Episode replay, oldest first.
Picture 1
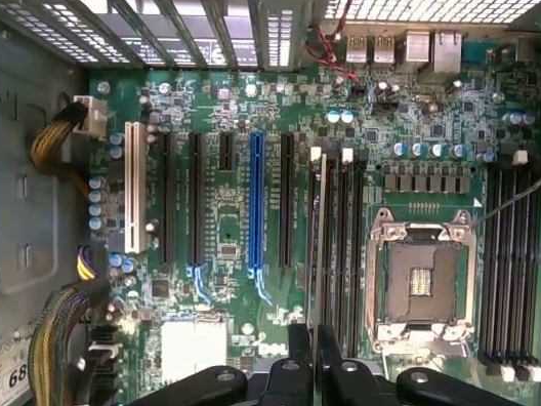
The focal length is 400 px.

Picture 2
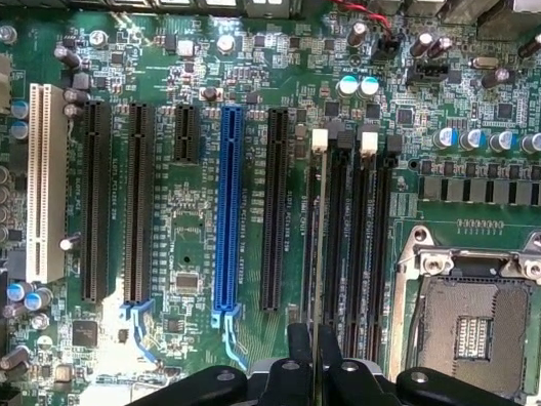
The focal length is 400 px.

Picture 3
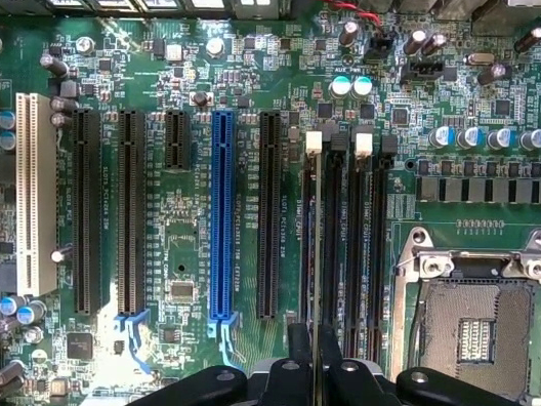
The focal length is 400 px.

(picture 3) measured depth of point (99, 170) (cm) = 18.3
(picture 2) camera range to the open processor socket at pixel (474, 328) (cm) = 18.2
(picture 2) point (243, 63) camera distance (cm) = 18.6
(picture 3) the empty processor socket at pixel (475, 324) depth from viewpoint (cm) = 17.8
